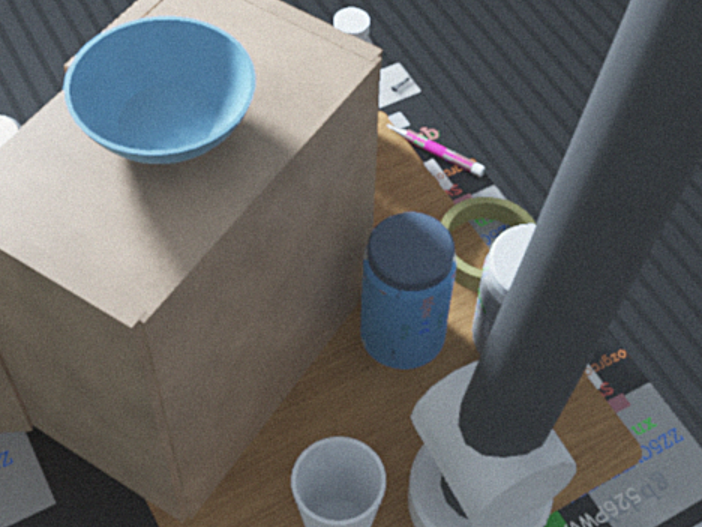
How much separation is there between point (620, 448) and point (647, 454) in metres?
0.022

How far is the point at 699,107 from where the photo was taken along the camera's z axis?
0.524m

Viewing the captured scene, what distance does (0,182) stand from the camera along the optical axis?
72.0cm

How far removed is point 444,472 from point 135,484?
0.811ft

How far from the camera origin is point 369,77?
0.785m

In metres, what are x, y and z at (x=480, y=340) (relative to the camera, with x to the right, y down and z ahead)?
(0.109, 0.064, 0.966)

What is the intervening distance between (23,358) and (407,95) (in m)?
0.501

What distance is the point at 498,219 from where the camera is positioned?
1.069 metres

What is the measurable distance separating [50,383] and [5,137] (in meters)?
0.227

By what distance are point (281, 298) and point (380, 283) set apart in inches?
3.46

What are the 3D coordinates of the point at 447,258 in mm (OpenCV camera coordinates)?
(74, -3, 881)

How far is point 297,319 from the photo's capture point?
2.935 feet

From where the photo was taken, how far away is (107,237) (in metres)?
0.697

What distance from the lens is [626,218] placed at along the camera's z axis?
584 mm

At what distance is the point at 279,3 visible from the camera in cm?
81.5

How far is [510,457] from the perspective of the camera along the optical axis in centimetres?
77.7

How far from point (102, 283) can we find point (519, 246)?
0.362 meters

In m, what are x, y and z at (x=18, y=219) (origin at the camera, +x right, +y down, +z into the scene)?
(-0.201, -0.026, 0.704)
